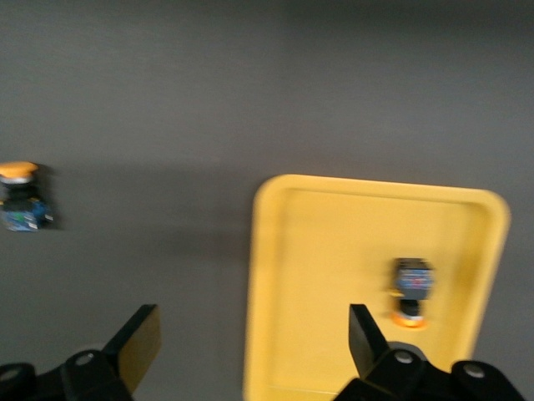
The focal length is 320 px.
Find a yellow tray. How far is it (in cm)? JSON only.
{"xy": [329, 236], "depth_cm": 38.2}
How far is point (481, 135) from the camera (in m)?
0.343
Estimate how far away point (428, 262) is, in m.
0.384
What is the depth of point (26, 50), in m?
0.352
